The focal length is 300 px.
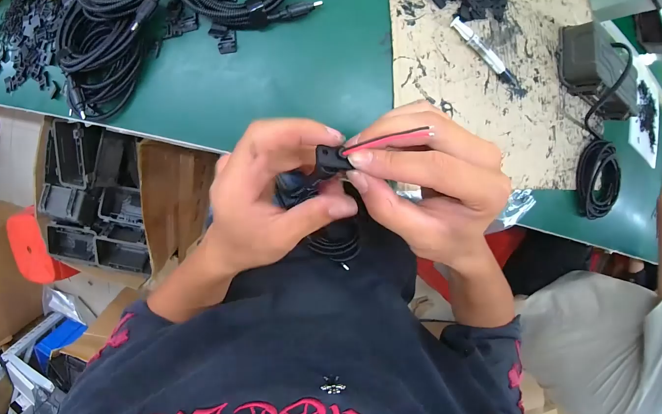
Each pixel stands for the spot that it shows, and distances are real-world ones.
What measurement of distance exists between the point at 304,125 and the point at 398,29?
24.1 centimetres

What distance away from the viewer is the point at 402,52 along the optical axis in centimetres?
31.2

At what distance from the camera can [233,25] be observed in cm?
27.9

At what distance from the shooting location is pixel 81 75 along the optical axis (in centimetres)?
27.2

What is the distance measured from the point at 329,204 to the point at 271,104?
198 millimetres

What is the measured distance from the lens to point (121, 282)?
48.24 inches

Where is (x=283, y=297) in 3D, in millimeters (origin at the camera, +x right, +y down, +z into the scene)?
(-60, 122, 391)

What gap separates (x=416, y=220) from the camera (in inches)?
6.90

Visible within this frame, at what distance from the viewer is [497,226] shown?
1.247ft

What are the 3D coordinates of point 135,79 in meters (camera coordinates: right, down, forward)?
(-0.234, -0.155, 0.287)

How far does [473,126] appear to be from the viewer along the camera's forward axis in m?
0.341

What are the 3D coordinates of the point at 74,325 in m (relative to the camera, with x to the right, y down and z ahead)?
(-1.538, 0.809, 1.270)

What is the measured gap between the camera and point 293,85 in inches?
12.38

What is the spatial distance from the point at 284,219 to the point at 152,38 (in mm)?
295

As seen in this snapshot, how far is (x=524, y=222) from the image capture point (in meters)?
0.384
